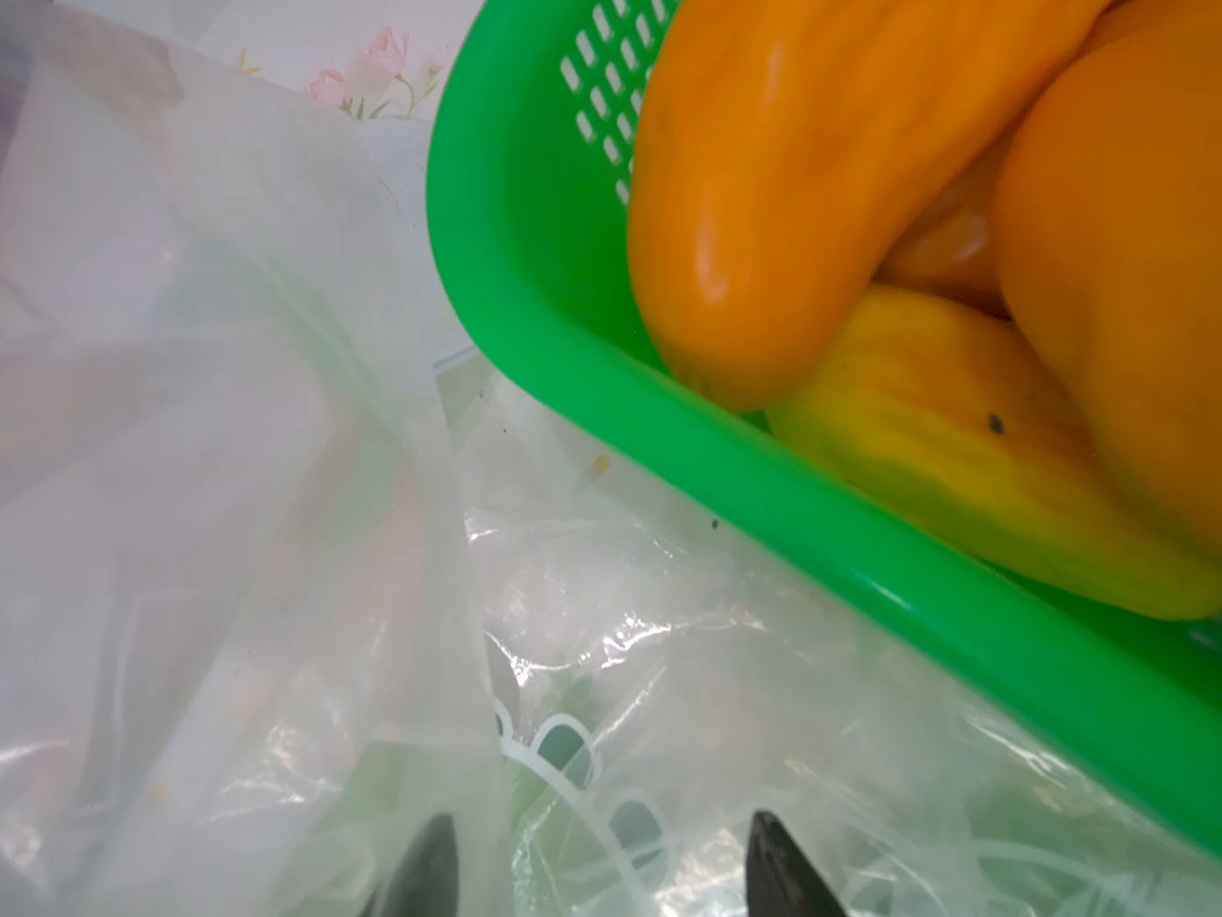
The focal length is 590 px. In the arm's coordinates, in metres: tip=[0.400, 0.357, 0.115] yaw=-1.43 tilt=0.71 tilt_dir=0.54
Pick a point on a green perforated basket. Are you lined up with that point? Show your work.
Green perforated basket: at (1216, 716)
Where the gripper would land if lowered straight down: (704, 731)
Gap right in the picture ≈ 0.087 m
Gap up in the picture ≈ 0.020 m
Picture right, in the arm's axes = (cos(yaw), sin(yaw)) = (cos(-1.43), sin(-1.43)) = (0.140, -0.990)
Picture up, in the arm's axes = (-sin(yaw), cos(yaw)) = (0.990, 0.140)
Move = gap right × picture right + gap up × picture up = 0.087 × (0.140, -0.990) + 0.020 × (0.990, 0.140) = (0.032, -0.083) m
Goal = tip + move = (0.400, 0.357) + (0.032, -0.083) = (0.432, 0.274) m
Distance to move = √(0.032² + (-0.083)²) = 0.089 m
Lined up (within 0.02 m)? 0.089 ≥ 0.02, so no
